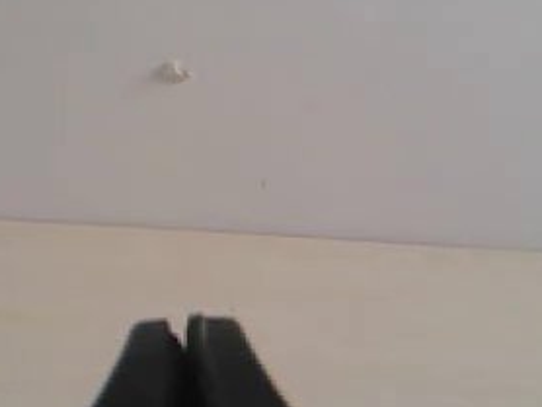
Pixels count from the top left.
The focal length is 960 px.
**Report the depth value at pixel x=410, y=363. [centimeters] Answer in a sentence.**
The depth of pixel x=410, y=363 is 60.9 cm.

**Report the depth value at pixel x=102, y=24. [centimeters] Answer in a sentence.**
The depth of pixel x=102, y=24 is 63.9 cm.

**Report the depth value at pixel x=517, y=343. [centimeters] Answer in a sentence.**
The depth of pixel x=517, y=343 is 65.8 cm.

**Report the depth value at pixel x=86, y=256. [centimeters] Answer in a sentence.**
The depth of pixel x=86, y=256 is 66.5 cm.

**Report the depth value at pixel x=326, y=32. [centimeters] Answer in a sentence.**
The depth of pixel x=326, y=32 is 67.5 cm.

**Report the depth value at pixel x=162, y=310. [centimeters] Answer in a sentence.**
The depth of pixel x=162, y=310 is 61.5 cm.

